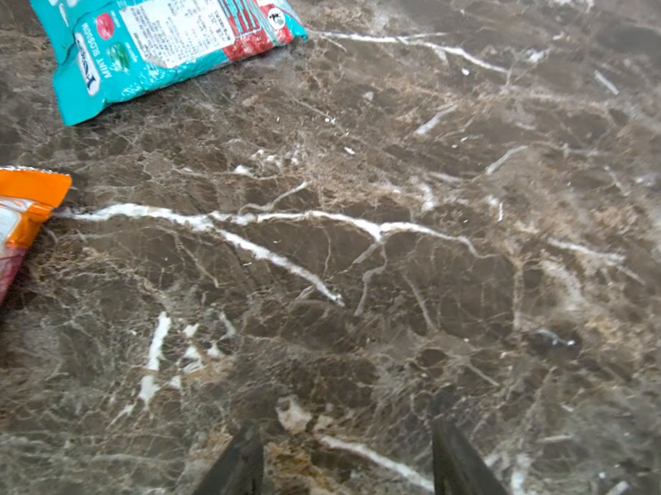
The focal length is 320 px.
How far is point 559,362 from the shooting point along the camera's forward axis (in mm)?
162

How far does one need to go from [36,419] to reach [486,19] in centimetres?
39.3

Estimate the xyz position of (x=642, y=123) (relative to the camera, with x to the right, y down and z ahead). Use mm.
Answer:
(240, -89, 238)

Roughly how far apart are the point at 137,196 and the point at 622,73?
37.6 cm

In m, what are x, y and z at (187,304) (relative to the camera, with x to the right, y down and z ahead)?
(-0.073, 0.028, 0.168)

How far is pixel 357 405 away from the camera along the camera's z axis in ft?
0.494

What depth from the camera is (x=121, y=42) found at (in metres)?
0.211

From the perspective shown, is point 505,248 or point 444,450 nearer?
point 444,450

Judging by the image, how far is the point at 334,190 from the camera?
20.0 centimetres

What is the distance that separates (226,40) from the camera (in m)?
0.219

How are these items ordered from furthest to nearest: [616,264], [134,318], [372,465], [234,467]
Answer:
[616,264], [134,318], [372,465], [234,467]

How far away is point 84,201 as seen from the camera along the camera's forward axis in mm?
190

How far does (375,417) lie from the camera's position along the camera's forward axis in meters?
0.149

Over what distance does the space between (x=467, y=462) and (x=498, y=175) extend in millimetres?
184

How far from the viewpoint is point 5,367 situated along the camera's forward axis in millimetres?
153

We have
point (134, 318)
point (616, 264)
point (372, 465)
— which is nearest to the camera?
point (372, 465)

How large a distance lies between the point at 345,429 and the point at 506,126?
0.714 ft

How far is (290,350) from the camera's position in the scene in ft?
0.524

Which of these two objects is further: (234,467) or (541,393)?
(541,393)

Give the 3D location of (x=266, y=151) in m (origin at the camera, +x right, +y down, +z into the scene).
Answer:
(-0.041, -0.057, 0.210)

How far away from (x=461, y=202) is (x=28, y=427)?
9.55 inches

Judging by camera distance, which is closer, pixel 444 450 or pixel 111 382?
pixel 444 450

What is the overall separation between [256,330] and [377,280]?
0.069 meters
